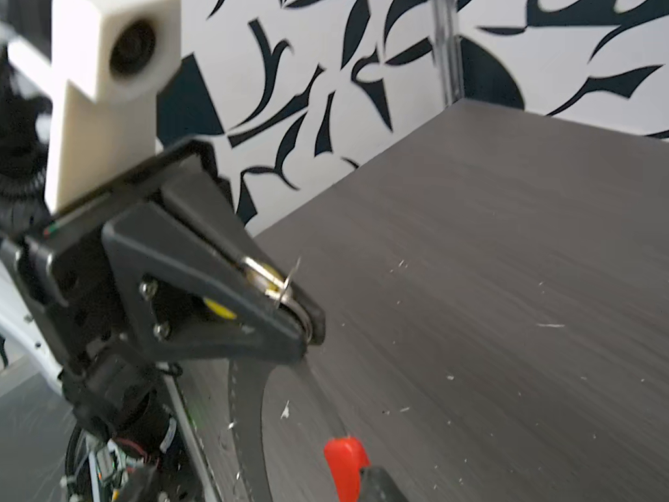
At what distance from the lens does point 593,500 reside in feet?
1.256

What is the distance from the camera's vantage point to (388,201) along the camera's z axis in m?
0.736

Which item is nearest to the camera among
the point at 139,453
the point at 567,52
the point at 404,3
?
the point at 139,453

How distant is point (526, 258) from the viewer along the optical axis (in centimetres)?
57.7

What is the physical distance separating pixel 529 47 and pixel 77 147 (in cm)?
81.9

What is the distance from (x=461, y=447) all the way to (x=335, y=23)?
25.70 inches

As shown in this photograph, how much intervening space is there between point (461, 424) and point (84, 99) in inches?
16.62

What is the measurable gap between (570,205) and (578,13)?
0.288 m

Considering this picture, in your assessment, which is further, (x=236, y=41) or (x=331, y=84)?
(x=331, y=84)

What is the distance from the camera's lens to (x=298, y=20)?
730 mm

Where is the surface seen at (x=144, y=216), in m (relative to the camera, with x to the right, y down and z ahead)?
(-0.071, -0.012, 0.152)

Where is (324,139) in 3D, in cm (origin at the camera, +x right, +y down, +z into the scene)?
(-2.7, -20.3, 85.2)

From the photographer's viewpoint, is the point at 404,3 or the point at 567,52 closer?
the point at 567,52

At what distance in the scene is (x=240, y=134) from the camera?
2.456 ft

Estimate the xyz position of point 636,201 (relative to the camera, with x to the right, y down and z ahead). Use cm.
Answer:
(36.0, -5.8, 60.5)

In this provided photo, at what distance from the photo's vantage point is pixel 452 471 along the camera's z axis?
41.7cm

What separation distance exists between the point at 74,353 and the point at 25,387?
2.007 ft

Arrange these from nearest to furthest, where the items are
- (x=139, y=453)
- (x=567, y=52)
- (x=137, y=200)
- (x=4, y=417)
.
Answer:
(x=137, y=200) < (x=139, y=453) < (x=4, y=417) < (x=567, y=52)

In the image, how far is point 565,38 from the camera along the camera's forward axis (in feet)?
2.426

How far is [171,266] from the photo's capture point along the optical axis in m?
0.145

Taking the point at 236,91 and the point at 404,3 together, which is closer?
the point at 236,91

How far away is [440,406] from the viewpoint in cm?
46.4

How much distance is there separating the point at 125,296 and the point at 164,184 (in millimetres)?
44
